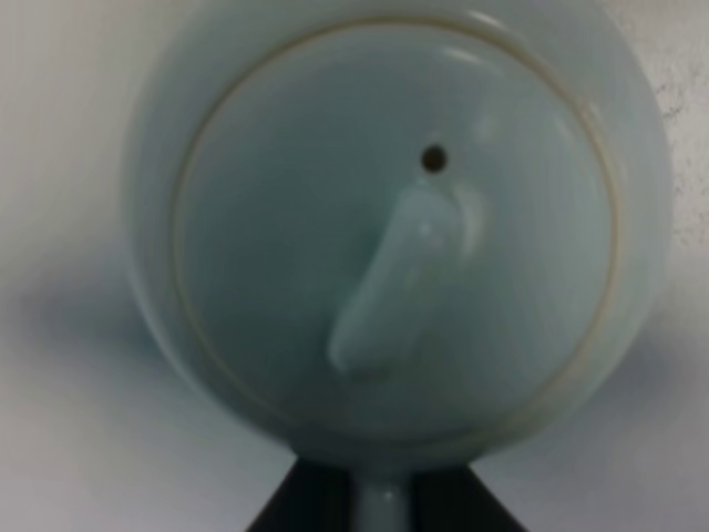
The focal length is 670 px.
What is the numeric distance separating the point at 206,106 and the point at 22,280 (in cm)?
6.3

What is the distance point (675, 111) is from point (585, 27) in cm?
2.4

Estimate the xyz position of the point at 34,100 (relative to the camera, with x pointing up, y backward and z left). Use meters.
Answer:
(0.035, -0.145, 0.068)

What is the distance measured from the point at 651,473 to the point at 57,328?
0.14 m

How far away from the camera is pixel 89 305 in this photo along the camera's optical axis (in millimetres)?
159

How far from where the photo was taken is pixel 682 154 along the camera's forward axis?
134 millimetres

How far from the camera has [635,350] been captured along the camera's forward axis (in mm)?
147

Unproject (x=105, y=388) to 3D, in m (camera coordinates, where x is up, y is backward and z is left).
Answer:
(-0.030, -0.165, 0.060)

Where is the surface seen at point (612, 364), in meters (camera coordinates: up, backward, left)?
(-0.022, -0.146, -0.055)

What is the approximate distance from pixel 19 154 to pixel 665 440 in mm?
156

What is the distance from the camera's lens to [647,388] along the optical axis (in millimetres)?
149

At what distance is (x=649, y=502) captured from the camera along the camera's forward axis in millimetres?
156

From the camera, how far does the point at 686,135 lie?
132 mm

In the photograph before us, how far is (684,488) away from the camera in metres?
0.15

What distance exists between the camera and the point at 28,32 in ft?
0.46

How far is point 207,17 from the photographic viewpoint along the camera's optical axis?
0.14m

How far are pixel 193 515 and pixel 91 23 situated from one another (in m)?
0.12
